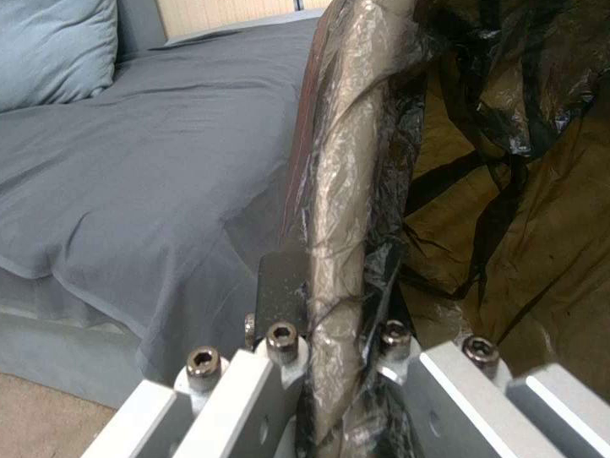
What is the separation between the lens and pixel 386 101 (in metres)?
0.13

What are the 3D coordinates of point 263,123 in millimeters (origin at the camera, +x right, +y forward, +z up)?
(-63, 602, 115)

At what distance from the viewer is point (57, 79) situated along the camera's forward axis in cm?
89.9

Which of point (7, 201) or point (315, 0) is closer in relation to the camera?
point (7, 201)

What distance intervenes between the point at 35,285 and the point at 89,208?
3.92 inches

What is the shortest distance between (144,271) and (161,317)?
4.4 centimetres

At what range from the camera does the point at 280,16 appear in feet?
3.30

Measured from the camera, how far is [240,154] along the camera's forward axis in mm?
545

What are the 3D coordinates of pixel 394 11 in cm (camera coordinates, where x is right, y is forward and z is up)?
(2.8, 13.2, 5.2)

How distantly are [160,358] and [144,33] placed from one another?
2.742 ft

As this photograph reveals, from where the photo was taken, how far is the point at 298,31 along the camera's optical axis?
2.858 feet

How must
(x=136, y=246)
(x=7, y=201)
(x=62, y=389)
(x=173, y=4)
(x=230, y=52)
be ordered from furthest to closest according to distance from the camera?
1. (x=173, y=4)
2. (x=230, y=52)
3. (x=62, y=389)
4. (x=7, y=201)
5. (x=136, y=246)

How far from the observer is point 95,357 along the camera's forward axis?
22.99 inches

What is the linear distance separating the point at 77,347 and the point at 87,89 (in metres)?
0.50

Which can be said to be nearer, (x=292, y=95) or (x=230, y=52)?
(x=292, y=95)

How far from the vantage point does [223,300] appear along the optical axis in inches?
18.35

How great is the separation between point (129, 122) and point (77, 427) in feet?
1.28

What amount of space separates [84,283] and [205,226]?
0.15 meters

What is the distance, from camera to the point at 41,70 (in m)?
0.90

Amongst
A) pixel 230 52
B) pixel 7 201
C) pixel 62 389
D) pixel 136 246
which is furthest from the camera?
pixel 230 52

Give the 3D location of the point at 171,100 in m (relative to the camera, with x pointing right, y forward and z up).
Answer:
(-0.248, 0.751, 0.179)

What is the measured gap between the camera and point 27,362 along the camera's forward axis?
684 millimetres

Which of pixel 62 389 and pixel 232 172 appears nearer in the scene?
pixel 232 172
